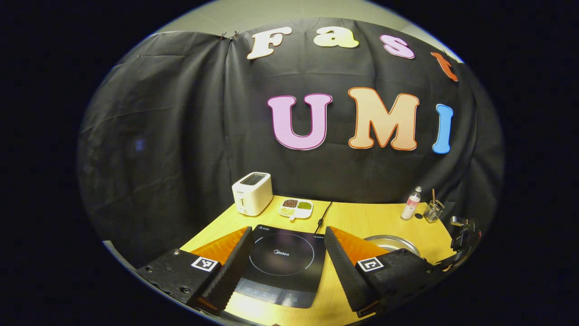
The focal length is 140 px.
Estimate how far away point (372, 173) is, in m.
0.59
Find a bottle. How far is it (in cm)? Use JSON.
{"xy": [407, 212], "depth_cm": 45.6}
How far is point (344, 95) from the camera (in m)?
0.50
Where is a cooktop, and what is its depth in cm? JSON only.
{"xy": [282, 275], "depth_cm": 26.9}
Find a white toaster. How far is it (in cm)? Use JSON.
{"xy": [252, 188], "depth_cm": 54.7}
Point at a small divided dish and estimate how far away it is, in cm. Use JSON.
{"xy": [296, 208], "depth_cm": 63.5}
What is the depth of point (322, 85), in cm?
50.7
